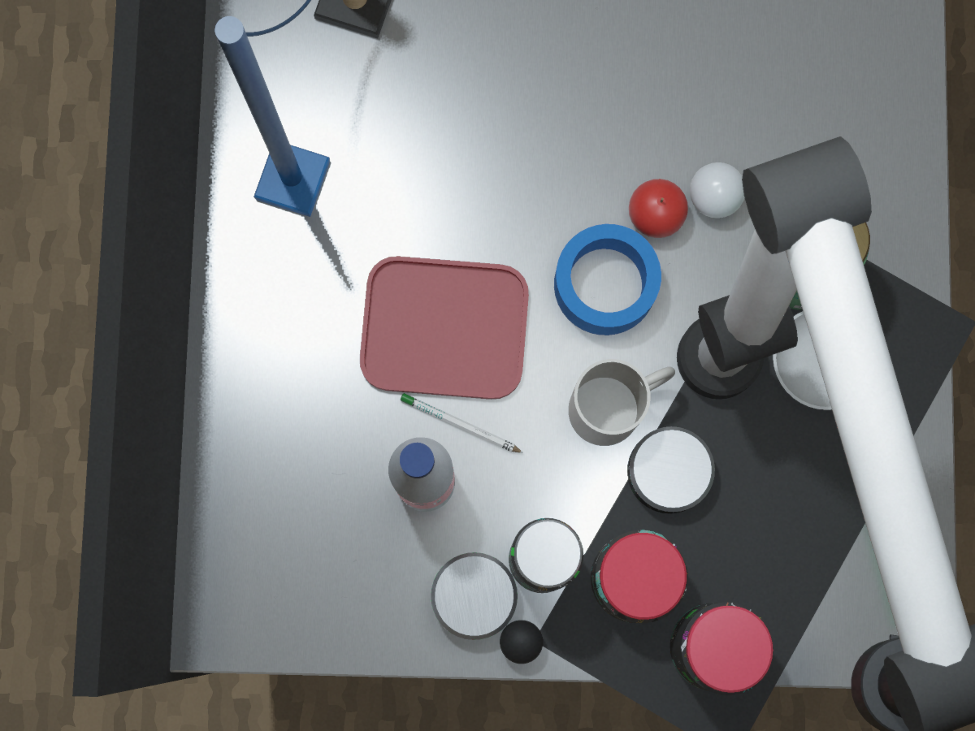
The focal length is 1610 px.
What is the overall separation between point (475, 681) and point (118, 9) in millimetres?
1395

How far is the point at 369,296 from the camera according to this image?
5.415 feet

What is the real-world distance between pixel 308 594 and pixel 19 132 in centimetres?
131.8

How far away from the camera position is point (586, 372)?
1.54 metres

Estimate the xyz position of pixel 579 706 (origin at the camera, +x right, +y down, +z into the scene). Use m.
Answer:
(0.142, 0.526, 2.490)

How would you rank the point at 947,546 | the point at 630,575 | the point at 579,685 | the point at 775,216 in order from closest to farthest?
the point at 775,216 < the point at 630,575 < the point at 947,546 < the point at 579,685

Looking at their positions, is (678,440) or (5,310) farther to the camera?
(5,310)

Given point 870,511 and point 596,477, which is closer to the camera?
point 870,511

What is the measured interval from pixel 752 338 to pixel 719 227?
284mm

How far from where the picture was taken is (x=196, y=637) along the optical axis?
1.61 m

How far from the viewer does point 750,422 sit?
5.388ft

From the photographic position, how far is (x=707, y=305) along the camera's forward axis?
145.5cm

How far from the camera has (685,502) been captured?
5.231ft

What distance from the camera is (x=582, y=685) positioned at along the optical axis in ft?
8.18

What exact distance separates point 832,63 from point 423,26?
0.43 metres

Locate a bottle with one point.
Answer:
[422,473]

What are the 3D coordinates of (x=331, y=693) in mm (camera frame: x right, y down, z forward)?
(-240, 506, 2491)

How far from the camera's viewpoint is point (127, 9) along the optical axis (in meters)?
1.39
